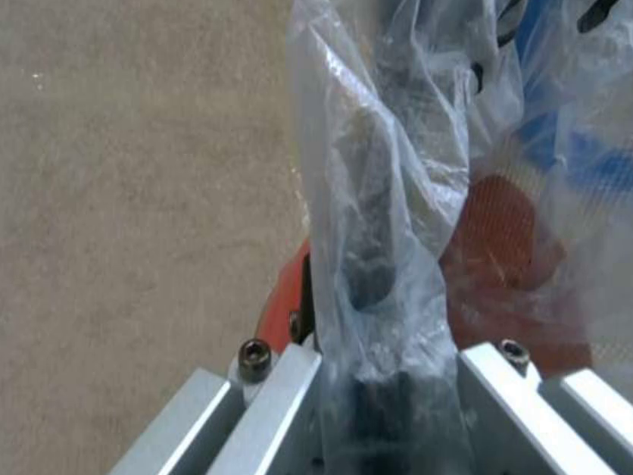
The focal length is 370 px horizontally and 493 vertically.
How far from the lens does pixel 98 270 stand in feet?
1.529

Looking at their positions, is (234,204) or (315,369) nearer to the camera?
(315,369)

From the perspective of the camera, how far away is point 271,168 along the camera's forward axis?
2.042ft

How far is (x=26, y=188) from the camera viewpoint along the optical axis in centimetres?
47.5

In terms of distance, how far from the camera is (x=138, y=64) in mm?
608

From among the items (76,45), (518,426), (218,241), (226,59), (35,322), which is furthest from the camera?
(226,59)

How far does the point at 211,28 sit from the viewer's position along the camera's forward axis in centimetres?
70.2

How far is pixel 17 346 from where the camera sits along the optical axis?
410 mm

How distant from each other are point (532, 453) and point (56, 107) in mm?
641

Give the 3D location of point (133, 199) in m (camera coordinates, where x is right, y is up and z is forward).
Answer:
(-0.253, 0.039, 0.516)

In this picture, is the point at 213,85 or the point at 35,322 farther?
the point at 213,85

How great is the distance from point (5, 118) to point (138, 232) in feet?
0.692

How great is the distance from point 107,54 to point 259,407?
2.171 ft

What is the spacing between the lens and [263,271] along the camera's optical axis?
544mm

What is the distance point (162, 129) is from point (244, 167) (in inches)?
5.17

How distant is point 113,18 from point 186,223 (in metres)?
0.326

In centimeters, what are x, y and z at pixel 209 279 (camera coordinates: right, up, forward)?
(-14.6, -4.4, 50.9)

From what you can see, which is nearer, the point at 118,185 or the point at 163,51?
the point at 118,185

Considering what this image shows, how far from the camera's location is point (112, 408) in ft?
1.367

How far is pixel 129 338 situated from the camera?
0.450 metres

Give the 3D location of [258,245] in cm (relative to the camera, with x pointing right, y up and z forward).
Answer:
(-8.6, -0.9, 55.6)

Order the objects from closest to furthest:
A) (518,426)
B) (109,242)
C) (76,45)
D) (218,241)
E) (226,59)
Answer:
(518,426), (109,242), (218,241), (76,45), (226,59)

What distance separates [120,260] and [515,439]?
50.2 cm
